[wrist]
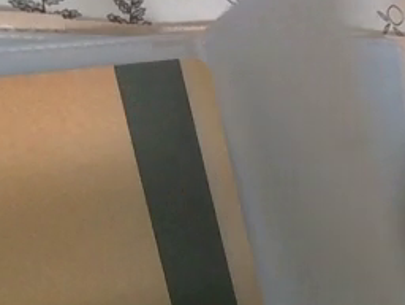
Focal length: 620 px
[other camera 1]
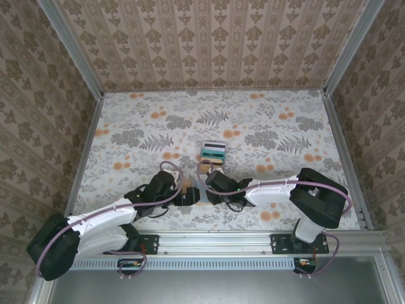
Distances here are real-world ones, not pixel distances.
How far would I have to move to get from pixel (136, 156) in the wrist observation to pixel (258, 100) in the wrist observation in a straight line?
27 millimeters

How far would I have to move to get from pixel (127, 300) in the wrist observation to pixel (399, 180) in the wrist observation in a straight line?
78 millimeters

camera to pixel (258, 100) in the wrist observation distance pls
124 millimeters

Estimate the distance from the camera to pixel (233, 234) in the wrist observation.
123 millimeters

